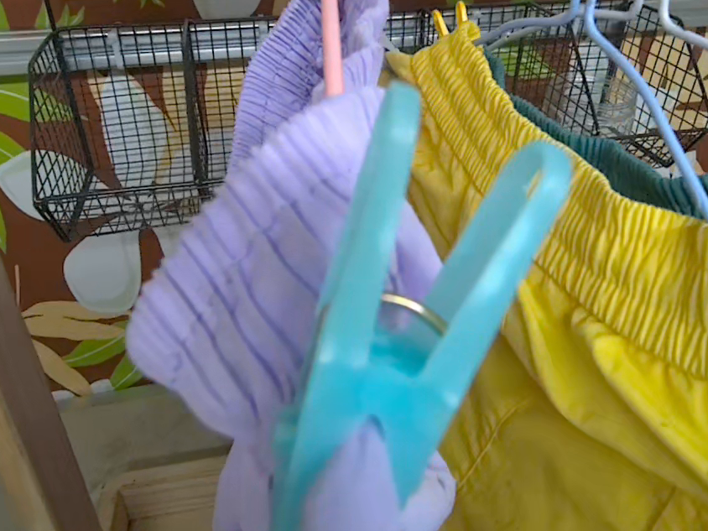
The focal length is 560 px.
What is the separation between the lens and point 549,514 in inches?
10.50

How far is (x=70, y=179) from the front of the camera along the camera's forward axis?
0.546 metres

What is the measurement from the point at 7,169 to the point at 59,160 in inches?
2.20

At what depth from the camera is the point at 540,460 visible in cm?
27.4

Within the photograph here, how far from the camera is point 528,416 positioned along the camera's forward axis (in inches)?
11.16

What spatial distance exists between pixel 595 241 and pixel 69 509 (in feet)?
1.118

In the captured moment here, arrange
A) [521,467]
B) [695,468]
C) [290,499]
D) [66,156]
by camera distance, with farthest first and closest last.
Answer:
1. [66,156]
2. [521,467]
3. [695,468]
4. [290,499]

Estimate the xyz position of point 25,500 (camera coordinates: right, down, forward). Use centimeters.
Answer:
(-17.9, 11.7, 32.5)

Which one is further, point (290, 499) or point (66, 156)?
point (66, 156)

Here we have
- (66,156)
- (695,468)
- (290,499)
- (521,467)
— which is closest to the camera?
(290,499)

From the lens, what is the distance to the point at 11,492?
0.320 meters

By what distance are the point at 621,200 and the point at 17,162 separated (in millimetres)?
543

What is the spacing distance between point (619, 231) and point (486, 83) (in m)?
0.103

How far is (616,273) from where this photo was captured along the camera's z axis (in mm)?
210

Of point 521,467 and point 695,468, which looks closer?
point 695,468

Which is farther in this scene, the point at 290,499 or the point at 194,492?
the point at 194,492

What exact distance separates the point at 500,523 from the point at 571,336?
11.1cm

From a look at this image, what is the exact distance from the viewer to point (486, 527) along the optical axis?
0.982 ft

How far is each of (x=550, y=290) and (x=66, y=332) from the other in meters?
0.596

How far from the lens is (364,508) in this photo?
0.077 metres

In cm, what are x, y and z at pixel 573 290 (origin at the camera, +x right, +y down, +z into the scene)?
(8.6, 0.8, 22.6)

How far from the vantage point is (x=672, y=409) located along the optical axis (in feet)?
0.640

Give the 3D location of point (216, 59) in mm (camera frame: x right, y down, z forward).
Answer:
(-124, -176, 492)
